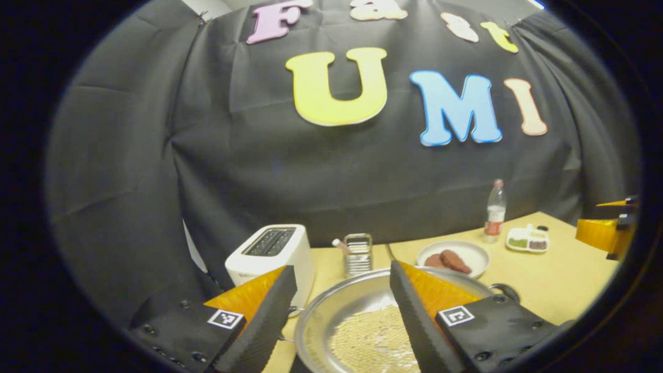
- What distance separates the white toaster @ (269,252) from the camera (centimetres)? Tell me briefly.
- 37 cm from the camera.
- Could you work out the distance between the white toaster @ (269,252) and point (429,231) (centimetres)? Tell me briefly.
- Roughly 59 cm.
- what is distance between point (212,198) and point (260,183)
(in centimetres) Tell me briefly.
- approx 22 cm
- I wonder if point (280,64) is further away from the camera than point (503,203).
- Yes
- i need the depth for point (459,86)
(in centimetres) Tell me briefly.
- I'd say 56 cm.
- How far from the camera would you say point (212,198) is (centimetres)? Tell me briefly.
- 67 cm or so.
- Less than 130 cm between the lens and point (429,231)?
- Yes
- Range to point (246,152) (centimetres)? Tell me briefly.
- I'd estimate 63 cm.
